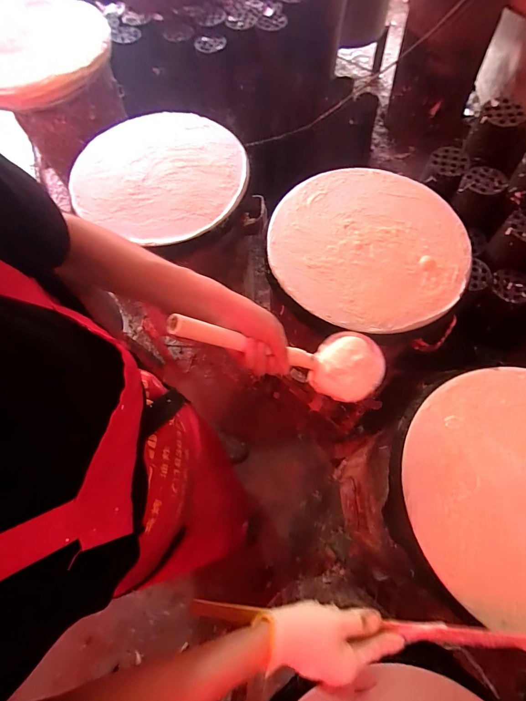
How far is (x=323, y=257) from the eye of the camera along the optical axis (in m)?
0.644

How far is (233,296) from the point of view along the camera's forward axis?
15.23 inches

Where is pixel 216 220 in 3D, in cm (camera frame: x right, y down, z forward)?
(-9.4, -26.2, 69.7)

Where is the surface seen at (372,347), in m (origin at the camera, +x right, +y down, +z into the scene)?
(0.164, -0.004, 0.521)

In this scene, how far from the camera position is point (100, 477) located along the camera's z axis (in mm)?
256

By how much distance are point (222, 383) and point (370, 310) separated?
0.917m

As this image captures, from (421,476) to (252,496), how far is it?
841 mm

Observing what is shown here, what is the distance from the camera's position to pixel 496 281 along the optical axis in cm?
84.1

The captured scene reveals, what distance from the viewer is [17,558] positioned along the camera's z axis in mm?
202

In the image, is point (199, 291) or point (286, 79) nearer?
point (199, 291)

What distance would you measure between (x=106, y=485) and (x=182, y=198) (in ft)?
2.036

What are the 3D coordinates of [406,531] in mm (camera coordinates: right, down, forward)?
(208, 261, 500)

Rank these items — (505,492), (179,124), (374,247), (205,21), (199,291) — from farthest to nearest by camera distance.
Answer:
(205,21), (179,124), (374,247), (505,492), (199,291)

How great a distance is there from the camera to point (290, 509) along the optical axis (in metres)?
1.212

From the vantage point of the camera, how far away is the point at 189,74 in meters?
1.194

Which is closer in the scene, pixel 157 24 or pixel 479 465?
pixel 479 465

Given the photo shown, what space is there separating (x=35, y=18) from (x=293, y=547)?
5.565 ft

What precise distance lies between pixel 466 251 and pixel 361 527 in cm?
60.5

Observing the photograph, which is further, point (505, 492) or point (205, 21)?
point (205, 21)

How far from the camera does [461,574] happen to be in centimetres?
45.7

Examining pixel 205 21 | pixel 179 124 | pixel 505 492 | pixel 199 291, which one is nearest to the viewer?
pixel 199 291

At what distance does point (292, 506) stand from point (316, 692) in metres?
0.805

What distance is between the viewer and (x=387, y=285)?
61.9 cm
